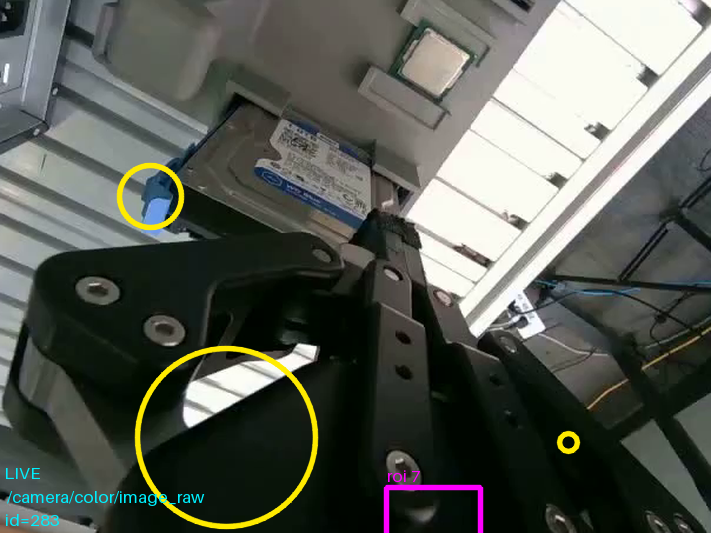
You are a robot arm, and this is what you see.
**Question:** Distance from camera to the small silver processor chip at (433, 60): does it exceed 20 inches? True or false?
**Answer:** false

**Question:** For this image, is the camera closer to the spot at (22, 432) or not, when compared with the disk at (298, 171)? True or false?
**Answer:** true

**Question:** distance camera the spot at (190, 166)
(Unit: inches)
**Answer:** 6.8

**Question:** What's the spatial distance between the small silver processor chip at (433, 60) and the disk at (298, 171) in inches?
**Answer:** 4.4

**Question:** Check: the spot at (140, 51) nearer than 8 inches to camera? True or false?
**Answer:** true

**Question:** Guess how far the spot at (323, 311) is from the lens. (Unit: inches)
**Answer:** 4.2

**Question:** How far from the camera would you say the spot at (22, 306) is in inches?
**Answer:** 15.6

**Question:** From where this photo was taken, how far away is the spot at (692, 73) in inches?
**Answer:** 11.3

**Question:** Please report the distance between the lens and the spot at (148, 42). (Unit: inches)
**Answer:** 5.9

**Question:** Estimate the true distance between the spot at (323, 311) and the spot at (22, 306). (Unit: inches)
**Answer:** 15.8

